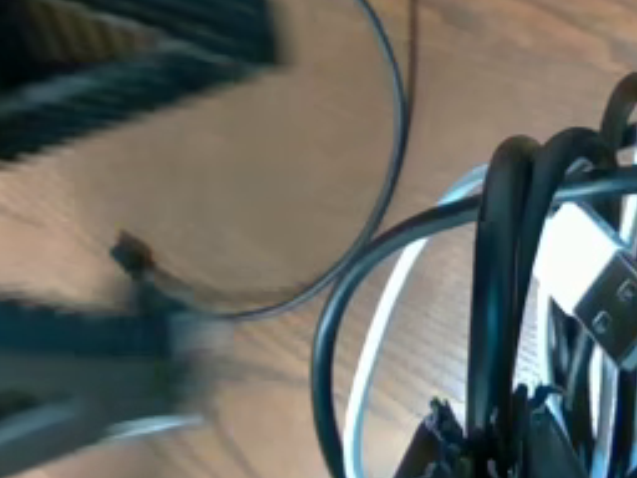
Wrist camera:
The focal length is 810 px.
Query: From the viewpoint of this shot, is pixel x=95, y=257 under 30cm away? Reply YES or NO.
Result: NO
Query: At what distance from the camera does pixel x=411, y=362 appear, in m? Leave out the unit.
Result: 0.370
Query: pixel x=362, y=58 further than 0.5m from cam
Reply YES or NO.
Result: NO
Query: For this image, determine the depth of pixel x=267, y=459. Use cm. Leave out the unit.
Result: 43.0
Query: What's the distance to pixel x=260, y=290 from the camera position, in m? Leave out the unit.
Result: 0.427
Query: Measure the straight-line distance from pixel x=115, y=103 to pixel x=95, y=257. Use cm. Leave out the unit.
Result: 34.9
